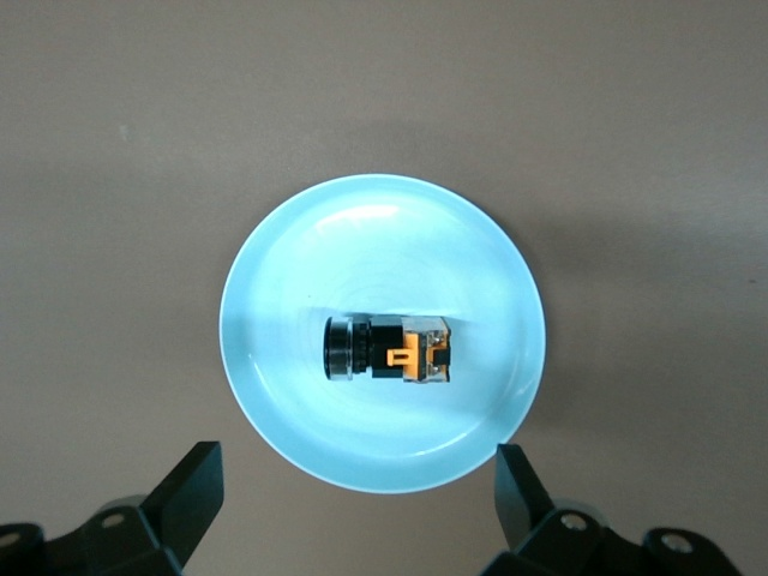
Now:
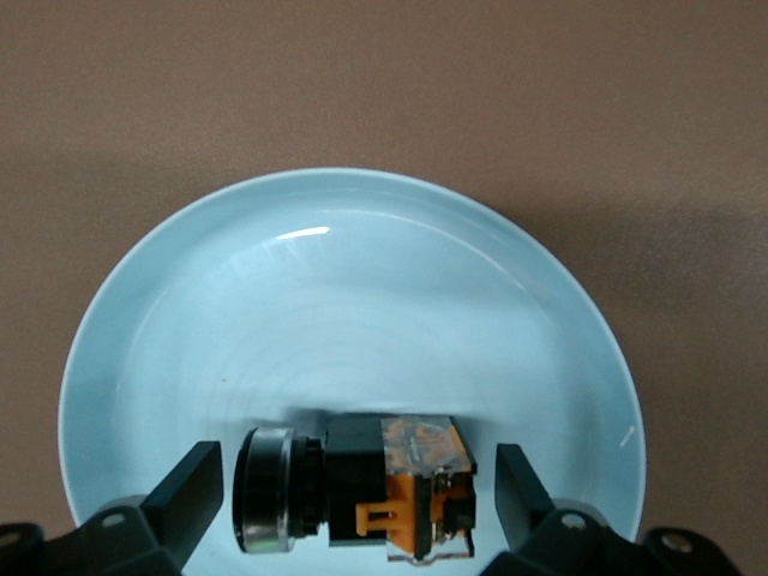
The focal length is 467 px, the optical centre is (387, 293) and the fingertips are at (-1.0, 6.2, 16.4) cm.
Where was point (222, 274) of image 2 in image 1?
[310, 233]
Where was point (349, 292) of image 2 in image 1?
[385, 244]
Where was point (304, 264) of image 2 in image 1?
[359, 228]
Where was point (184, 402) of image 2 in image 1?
[285, 309]
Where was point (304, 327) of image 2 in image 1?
[358, 264]
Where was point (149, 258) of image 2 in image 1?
[272, 224]
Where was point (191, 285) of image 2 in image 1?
[293, 239]
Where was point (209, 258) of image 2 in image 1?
[304, 224]
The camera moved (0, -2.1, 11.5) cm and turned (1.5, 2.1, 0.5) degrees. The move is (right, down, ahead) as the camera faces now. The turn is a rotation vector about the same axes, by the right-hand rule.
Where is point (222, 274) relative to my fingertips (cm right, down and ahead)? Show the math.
In image 1: (310, 233)
Lens distortion: small
Without the rotation = (310, 233) rotated by (-1.5, -2.1, -0.5) degrees = (292, 246)
Parallax in x = 292 - 222 = 70 px
Pixels from centre = 292 - 387 = -95 px
Depth = (focal length * move right - pixels from centre * move ahead) / parallax = (467 * 0 - (-95) * 11.5) / 70 = (0 - (-1092.5)) / 70 = 1092.5 / 70 = 15.6 cm
Right of the camera = (x - centre x) * depth / focal length = (222 - 387) * 15.6 / 467 = -5.5 cm
Down from the camera = (y - centre y) * depth / focal length = (274 - 293) * 15.6 / 467 = -0.6 cm
From the fingertips = (right, down, depth) - fingertips = (-5.5, -0.6, 15.6) - (-1.0, 6.2, 16.4) = (-4.5, -6.8, -0.8) cm
Between the fingers? no
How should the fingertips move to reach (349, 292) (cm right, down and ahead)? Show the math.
In image 1: (385, 244)
Lens distortion: small
Without the rotation = (385, 244) rotated by (-1.5, -2.1, -0.5) degrees = (368, 256)
Parallax in y = 256 - 292 = -36 px
Pixels from centre = 256 - 293 = -37 px
Depth = (focal length * move down - pixels from centre * move ahead) / parallax = (467 * (-2.1) - (-37) * 11.5) / (-36) = (-980.7 - (-425.5)) / (-36) = -555.2 / (-36) = 15.4 cm
Right of the camera = (x - centre x) * depth / focal length = (349 - 387) * 15.4 / 467 = -1.3 cm
Down from the camera = (y - centre y) * depth / focal length = (292 - 293) * 15.4 / 467 = 0.0 cm
From the fingertips = (right, down, depth) - fingertips = (-1.3, 0.0, 15.4) - (-1.0, 6.2, 16.4) = (-0.3, -6.2, -1.0) cm
Between the fingers? no
